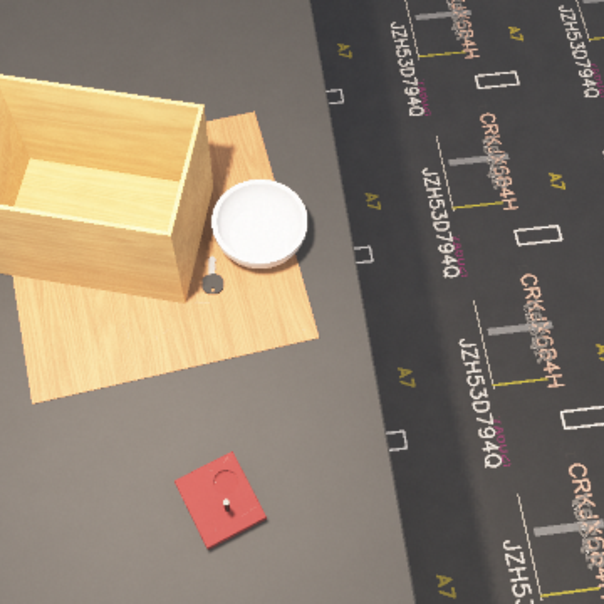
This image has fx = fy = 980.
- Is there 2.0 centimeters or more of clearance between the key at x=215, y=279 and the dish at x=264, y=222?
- no
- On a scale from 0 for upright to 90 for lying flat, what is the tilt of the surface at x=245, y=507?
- ~90°
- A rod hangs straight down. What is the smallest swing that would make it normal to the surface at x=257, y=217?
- ~1°
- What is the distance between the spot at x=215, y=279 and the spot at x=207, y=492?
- ~21.9 centimeters
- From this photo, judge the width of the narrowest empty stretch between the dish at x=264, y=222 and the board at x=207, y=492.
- ~18.5 centimeters
